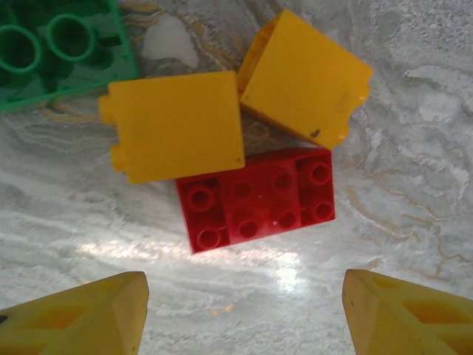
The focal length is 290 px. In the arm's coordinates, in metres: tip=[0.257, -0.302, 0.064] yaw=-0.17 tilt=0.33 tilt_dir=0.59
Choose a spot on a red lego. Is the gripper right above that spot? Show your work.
Red lego: pixel (281, 192)
Going straight down, the gripper lands at: (228, 249)
Gap right in the picture ≈ 0.021 m
Gap up in the picture ≈ 0.024 m
Picture right, in the arm's axes = (cos(yaw), sin(yaw)) = (cos(-0.17), sin(-0.17)) = (0.986, -0.169)
Picture up, in the arm's axes = (-sin(yaw), cos(yaw)) = (0.169, 0.986)
Move = gap right × picture right + gap up × picture up = 0.021 × (0.986, -0.169) + 0.024 × (0.169, 0.986) = (0.025, 0.020) m
Goal = tip + move = (0.257, -0.302) + (0.025, 0.020) = (0.282, -0.282) m
Length of the move = √(0.025² + 0.020²) = 0.032 m
Lined up (within 0.02 m)? 0.032 ≥ 0.02, so no
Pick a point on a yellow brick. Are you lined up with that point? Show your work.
Yellow brick: pixel (178, 123)
Going straight down, the gripper lands at: (228, 249)
Gap right in the picture ≈ -0.017 m
Gap up in the picture ≈ 0.052 m
Picture right, in the arm's axes = (cos(yaw), sin(yaw)) = (cos(-0.17), sin(-0.17)) = (0.986, -0.169)
Picture up, in the arm's axes = (-sin(yaw), cos(yaw)) = (0.169, 0.986)
Move = gap right × picture right + gap up × picture up = -0.017 × (0.986, -0.169) + 0.052 × (0.169, 0.986) = (-0.008, 0.054) m
Goal = tip + move = (0.257, -0.302) + (-0.008, 0.054) = (0.249, -0.248) m
Length of the move = √((-0.008)² + 0.054²) = 0.055 m
Lined up (within 0.02 m)? 0.055 ≥ 0.02, so no
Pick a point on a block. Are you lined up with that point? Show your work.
Block: pixel (301, 81)
Going straight down, the gripper lands at: (228, 249)
Gap right in the picture ≈ 0.023 m
Gap up in the picture ≈ 0.065 m
Picture right, in the arm's axes = (cos(yaw), sin(yaw)) = (cos(-0.17), sin(-0.17)) = (0.986, -0.169)
Picture up, in the arm's axes = (-sin(yaw), cos(yaw)) = (0.169, 0.986)
Move = gap right × picture right + gap up × picture up = 0.023 × (0.986, -0.169) + 0.065 × (0.169, 0.986) = (0.034, 0.060) m
Goal = tip + move = (0.257, -0.302) + (0.034, 0.060) = (0.291, -0.242) m
Length of the move = √(0.034² + 0.060²) = 0.069 m
Lined up (within 0.02 m)? 0.069 ≥ 0.02, so no
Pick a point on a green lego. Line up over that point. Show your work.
Green lego: pixel (64, 47)
Going straight down, the gripper lands at: (228, 249)
Gap right in the picture ≈ -0.051 m
Gap up in the picture ≈ 0.075 m
Picture right, in the arm's axes = (cos(yaw), sin(yaw)) = (cos(-0.17), sin(-0.17)) = (0.986, -0.169)
Picture up, in the arm's axes = (-sin(yaw), cos(yaw)) = (0.169, 0.986)
Move = gap right × picture right + gap up × picture up = -0.051 × (0.986, -0.169) + 0.075 × (0.169, 0.986) = (-0.038, 0.083) m
Goal = tip + move = (0.257, -0.302) + (-0.038, 0.083) = (0.219, -0.219) m
Length of the move = √((-0.038)² + 0.083²) = 0.091 m
Lined up before the move (within 0.02 m)? 0.091 ≥ 0.02, so no
